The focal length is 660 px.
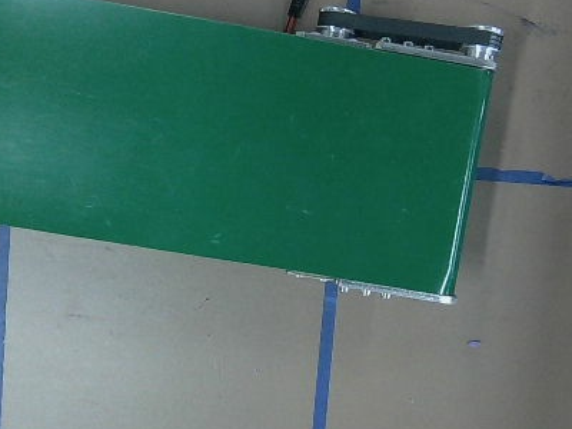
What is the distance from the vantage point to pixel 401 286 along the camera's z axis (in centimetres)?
42.8

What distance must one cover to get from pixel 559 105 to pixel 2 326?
17.76 inches

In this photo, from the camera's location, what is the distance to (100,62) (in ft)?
1.388

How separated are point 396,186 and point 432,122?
47 millimetres

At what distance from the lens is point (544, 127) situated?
0.491 meters

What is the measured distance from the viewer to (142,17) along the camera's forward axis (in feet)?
1.379

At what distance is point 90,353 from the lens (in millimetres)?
508

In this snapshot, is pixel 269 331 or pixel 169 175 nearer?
pixel 169 175

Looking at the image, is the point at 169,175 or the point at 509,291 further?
the point at 509,291

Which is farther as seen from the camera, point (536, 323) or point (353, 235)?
point (536, 323)

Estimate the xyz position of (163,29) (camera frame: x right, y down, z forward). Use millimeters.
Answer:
(-76, -116, 421)

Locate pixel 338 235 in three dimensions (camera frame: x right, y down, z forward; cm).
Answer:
(3.4, 1.3, 42.7)

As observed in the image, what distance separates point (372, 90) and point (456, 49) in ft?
0.212

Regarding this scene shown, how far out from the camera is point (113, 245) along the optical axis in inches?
19.75

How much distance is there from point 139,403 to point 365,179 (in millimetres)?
248

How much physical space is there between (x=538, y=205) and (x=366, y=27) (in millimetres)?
192

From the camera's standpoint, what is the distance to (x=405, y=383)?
0.507 meters

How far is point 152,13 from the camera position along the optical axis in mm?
420

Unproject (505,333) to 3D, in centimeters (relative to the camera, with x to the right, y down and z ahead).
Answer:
(17.0, 9.3, 50.4)

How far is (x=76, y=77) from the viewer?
1.391 ft

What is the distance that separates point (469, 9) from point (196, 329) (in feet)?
1.036
